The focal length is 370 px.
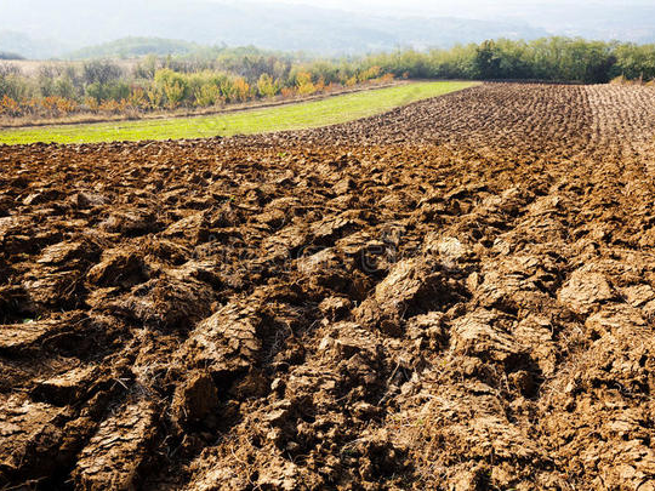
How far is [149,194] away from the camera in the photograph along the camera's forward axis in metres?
8.30

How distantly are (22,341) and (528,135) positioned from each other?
78.1 ft

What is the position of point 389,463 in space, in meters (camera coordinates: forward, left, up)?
(3.03, -0.52, -1.81)

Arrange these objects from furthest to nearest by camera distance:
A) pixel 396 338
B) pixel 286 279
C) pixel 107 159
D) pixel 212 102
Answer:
pixel 212 102 > pixel 107 159 > pixel 286 279 > pixel 396 338

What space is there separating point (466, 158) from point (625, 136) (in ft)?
47.4

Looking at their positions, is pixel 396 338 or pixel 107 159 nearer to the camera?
pixel 396 338

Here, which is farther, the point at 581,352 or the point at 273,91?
the point at 273,91

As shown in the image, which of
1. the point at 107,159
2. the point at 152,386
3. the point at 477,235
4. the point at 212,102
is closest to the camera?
the point at 152,386

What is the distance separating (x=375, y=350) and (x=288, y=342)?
1001 millimetres

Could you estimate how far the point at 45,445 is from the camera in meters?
2.87

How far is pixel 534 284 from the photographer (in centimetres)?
487

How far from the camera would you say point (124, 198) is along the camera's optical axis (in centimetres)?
796

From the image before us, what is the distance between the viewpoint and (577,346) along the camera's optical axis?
3.94m

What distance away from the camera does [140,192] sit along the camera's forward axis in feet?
27.3

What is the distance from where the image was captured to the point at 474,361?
385cm

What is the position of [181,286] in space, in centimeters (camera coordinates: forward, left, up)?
(476, 188, -53)

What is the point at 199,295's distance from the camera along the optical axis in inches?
188

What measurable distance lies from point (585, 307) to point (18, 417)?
5788mm

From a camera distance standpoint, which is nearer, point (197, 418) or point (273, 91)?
point (197, 418)

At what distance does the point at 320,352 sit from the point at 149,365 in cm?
177

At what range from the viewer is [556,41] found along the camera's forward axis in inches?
2750

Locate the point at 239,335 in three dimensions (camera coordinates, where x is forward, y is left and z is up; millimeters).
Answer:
(4134, 985, -1007)

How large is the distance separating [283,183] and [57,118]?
4332cm
